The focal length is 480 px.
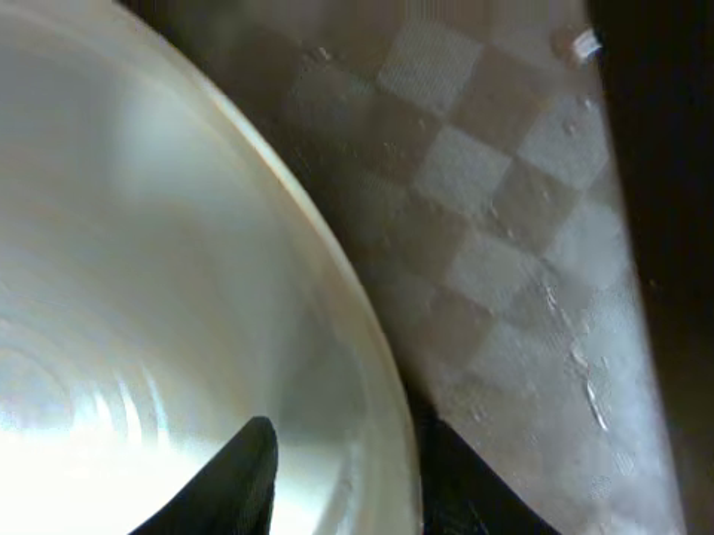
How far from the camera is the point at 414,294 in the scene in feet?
0.296

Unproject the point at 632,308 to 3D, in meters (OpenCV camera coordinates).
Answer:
(0.048, 0.007, 0.084)

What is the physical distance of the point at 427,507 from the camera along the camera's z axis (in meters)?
0.089

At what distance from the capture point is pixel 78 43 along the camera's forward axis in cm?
8.3

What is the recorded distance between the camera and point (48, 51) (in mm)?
84

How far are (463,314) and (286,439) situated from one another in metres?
0.046

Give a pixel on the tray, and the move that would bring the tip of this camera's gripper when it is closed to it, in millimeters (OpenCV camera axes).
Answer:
[513, 254], offset (30, -37, -10)

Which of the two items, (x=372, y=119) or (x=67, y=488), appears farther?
(x=67, y=488)

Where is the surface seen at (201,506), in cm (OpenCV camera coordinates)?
(-2.0, 3.0, 6.1)

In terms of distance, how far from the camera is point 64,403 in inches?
4.36

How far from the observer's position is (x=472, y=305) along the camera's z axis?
0.089 metres

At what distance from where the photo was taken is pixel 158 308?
0.326 feet

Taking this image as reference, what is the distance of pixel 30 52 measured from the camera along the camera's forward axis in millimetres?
84

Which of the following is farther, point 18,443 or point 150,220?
point 18,443

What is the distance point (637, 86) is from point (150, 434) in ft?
0.383

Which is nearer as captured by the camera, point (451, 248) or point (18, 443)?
point (451, 248)

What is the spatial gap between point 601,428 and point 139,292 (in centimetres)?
9.5
